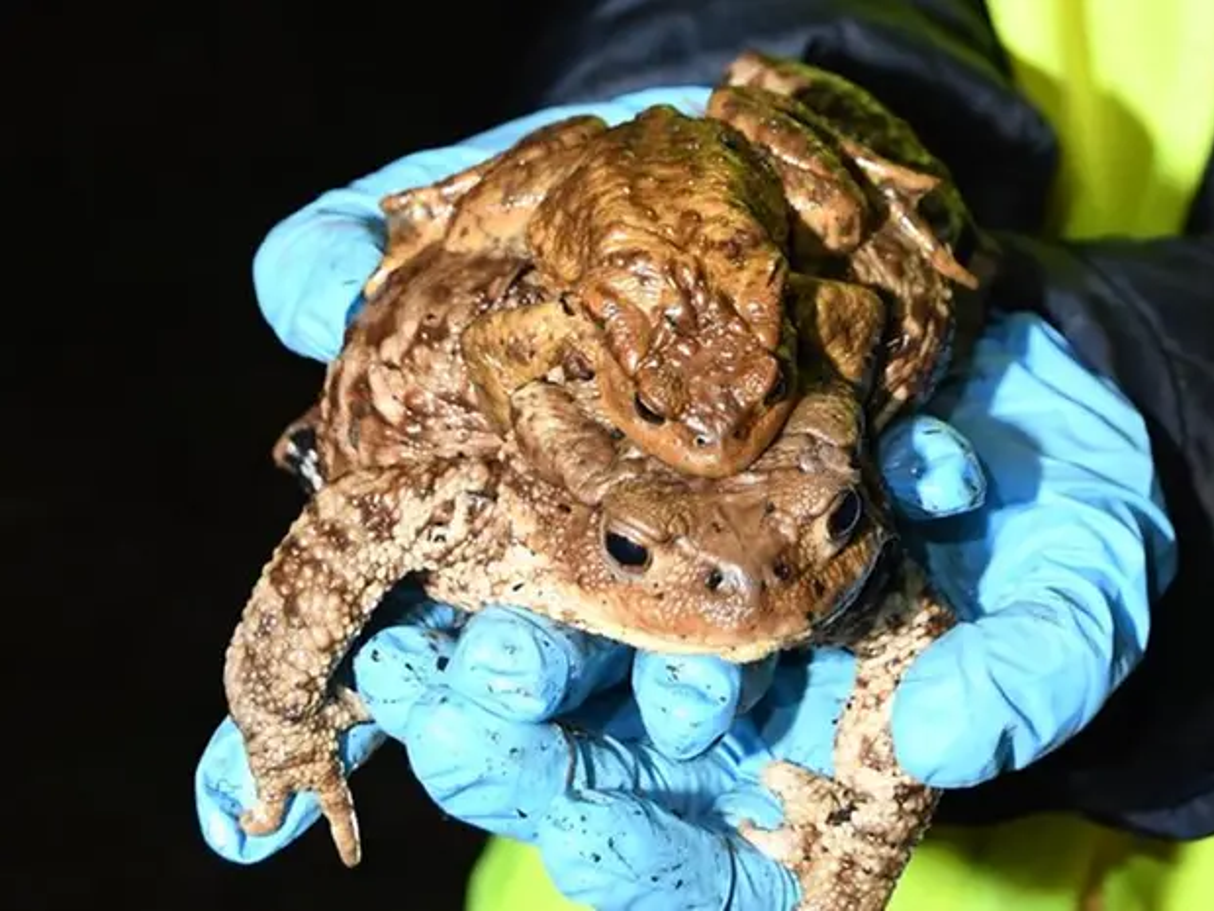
depth of the brown toad seen at x=531, y=526
In cm, please.
=> 36.3 cm
